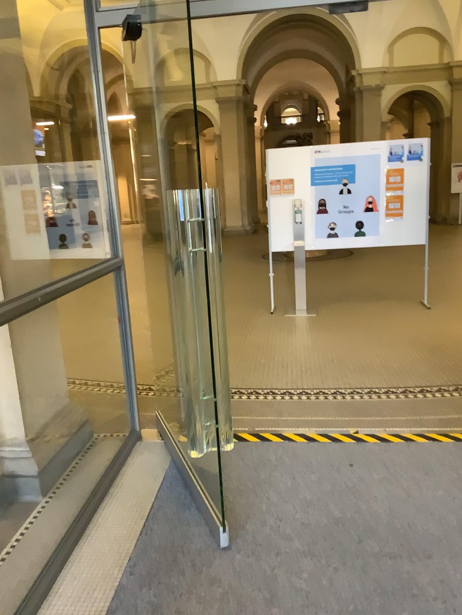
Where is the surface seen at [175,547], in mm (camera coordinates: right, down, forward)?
(-241, 1041, 2277)

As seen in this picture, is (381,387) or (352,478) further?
(381,387)

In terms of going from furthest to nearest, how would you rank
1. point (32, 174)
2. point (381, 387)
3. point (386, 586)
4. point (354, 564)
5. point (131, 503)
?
1. point (381, 387)
2. point (32, 174)
3. point (131, 503)
4. point (354, 564)
5. point (386, 586)

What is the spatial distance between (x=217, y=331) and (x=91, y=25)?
1864 millimetres

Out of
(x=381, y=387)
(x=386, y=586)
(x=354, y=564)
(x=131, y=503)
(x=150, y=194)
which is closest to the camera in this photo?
(x=386, y=586)

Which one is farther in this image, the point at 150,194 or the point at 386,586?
the point at 150,194

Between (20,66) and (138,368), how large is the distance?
1858 mm

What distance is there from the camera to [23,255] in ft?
9.15

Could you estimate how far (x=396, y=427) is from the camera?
10.7ft

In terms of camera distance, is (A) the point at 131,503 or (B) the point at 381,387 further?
(B) the point at 381,387

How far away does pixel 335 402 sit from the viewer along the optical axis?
3.67 meters

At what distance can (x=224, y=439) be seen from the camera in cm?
251

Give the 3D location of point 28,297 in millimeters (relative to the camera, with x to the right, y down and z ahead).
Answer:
(-801, -41, 2059)

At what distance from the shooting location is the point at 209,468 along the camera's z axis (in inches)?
106

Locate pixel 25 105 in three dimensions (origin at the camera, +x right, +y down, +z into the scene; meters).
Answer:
(-1.08, -1.06, 2.73)

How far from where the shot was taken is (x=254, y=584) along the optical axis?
2.05m

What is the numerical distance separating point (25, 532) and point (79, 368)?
2.18m

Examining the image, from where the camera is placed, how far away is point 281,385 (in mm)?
4017

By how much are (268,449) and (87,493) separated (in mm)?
1041

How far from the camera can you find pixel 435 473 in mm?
2738

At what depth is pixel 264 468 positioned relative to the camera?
113 inches

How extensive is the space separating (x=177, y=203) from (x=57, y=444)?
1.63 metres

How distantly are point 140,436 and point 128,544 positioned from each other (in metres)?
1.01
